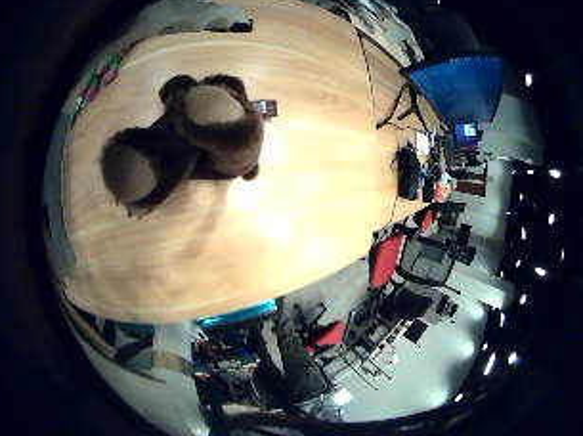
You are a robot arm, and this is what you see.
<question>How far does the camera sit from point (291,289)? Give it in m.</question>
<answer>0.304</answer>
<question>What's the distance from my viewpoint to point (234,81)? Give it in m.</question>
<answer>0.120</answer>
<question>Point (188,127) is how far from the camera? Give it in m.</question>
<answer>0.059</answer>
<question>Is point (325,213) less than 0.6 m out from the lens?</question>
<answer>yes</answer>
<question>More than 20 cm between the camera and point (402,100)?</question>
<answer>yes</answer>
